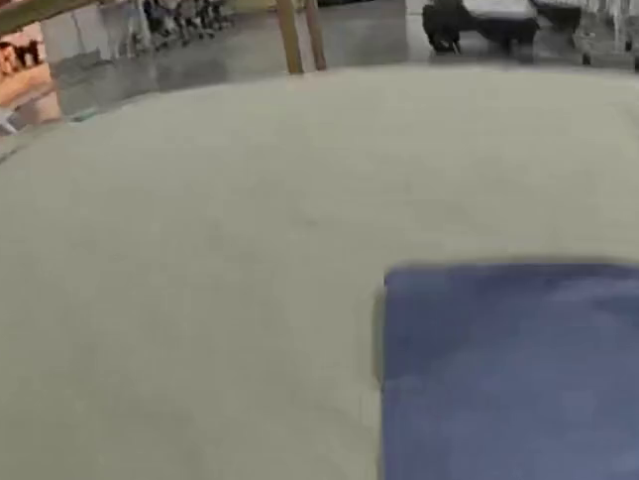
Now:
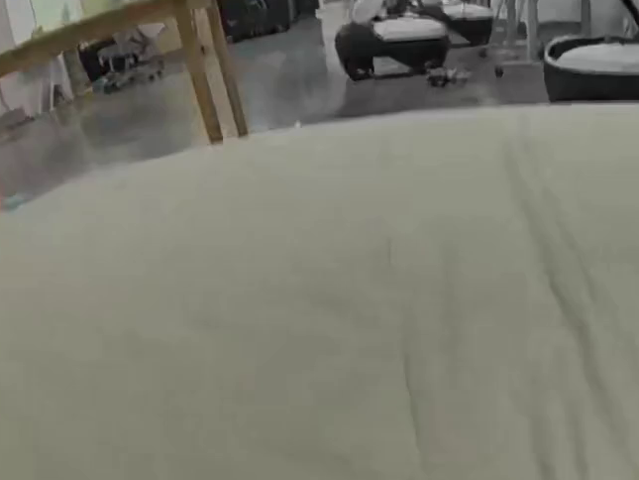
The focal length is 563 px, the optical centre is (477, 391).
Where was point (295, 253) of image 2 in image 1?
[403, 168]
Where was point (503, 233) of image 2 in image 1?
out of view
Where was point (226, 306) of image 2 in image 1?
[321, 211]
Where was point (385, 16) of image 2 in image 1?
out of view
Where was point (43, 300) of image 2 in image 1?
[102, 198]
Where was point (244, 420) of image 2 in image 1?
[342, 329]
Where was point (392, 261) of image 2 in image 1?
[519, 186]
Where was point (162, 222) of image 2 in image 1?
[247, 134]
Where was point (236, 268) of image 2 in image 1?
[332, 177]
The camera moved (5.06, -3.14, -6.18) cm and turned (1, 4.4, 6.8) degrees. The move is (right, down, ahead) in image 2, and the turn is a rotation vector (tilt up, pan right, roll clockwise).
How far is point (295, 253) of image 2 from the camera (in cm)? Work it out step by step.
In image 1: (403, 168)
Lens distortion: too large to triangulate
Estimated depth ≈ 45.0 cm
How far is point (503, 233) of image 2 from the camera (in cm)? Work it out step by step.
In image 1: out of view, so can't triangulate
Estimated depth ≈ 45.9 cm
